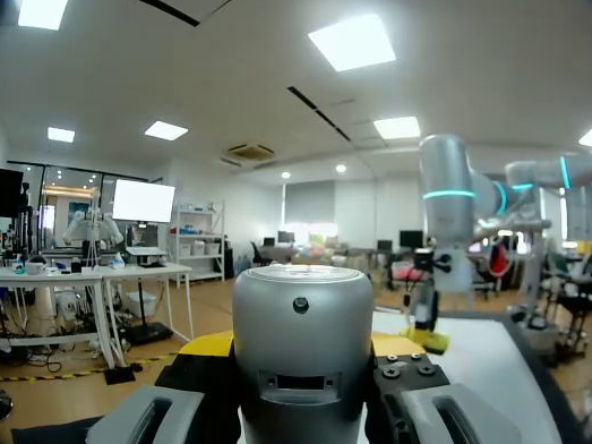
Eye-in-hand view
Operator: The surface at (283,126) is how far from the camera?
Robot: 3.36 meters
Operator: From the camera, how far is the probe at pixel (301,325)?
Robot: 0.07 meters
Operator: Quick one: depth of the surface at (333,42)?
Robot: 1.54 meters
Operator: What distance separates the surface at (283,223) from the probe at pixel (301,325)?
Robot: 6.00 meters
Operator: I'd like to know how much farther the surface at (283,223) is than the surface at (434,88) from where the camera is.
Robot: 4.02 meters
